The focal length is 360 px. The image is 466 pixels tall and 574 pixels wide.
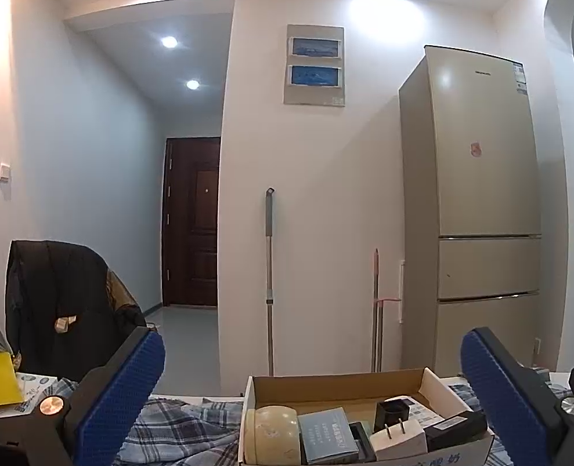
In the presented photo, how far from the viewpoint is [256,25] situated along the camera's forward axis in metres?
1.811

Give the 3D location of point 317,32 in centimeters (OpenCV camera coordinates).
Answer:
(15.9, -114.7, 180.3)

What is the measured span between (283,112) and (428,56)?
31.66 inches

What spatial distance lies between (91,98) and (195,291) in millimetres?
2697

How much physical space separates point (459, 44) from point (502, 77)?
719 mm

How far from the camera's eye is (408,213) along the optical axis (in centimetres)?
167.9

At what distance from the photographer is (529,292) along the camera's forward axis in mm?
1284

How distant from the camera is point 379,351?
152.3 cm

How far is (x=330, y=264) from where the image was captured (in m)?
1.777

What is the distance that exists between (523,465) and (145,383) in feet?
0.363

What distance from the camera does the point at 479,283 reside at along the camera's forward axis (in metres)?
1.288

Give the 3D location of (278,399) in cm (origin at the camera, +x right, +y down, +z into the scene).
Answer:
(-1.3, 21.9, 43.4)

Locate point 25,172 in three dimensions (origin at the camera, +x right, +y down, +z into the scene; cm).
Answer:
(-163.0, -35.9, 174.8)

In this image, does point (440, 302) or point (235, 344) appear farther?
point (235, 344)

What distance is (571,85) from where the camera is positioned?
135.8 cm

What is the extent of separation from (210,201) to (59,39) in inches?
110.68

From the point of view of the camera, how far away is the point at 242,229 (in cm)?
178.9

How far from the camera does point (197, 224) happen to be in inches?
174.15

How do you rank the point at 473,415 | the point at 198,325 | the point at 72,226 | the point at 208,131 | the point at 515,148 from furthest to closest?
the point at 208,131
the point at 198,325
the point at 72,226
the point at 515,148
the point at 473,415

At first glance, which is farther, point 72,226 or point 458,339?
point 72,226

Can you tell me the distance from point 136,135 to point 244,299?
267.7 cm

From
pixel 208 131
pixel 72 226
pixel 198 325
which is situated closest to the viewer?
pixel 72 226

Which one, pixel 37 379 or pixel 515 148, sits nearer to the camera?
pixel 37 379
